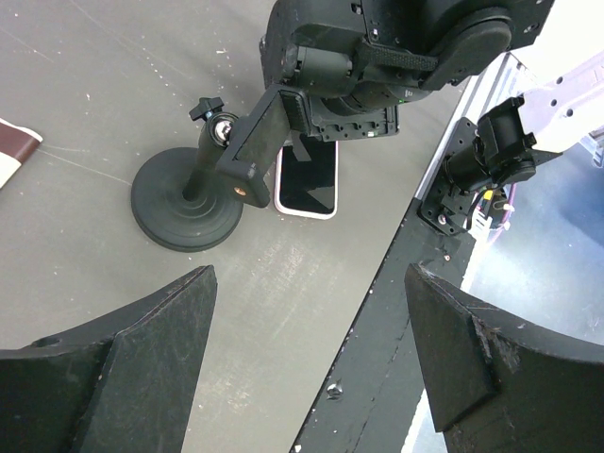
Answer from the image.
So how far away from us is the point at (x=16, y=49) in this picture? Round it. 36 centimeters
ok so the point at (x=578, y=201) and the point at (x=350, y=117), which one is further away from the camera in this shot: the point at (x=578, y=201)
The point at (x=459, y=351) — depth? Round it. 9 centimeters
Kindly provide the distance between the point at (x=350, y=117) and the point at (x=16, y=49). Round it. 34 centimeters
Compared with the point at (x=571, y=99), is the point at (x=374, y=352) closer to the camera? no
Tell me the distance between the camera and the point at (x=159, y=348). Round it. 10 centimeters
